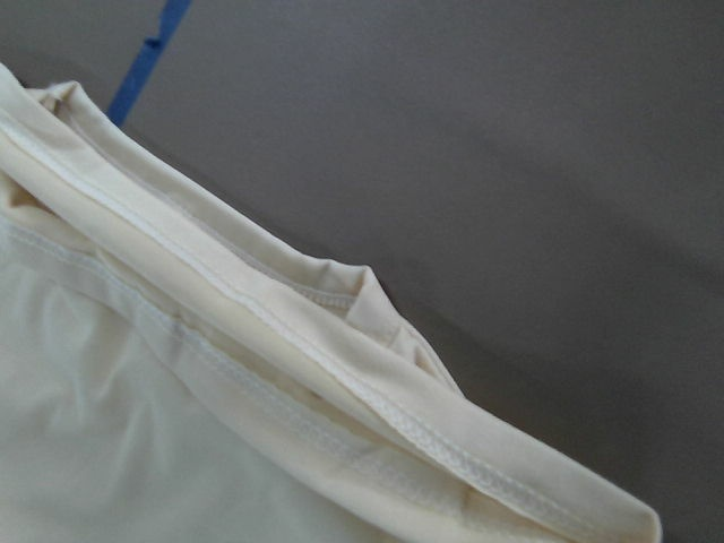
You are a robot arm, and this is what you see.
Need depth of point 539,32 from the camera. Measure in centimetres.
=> Approximately 16.8 cm
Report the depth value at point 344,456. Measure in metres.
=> Approximately 0.175 m
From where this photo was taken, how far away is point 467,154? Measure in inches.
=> Approximately 6.9 in
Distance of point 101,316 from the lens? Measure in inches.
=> Approximately 8.1 in
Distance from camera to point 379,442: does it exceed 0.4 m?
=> No
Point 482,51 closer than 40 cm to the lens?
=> Yes
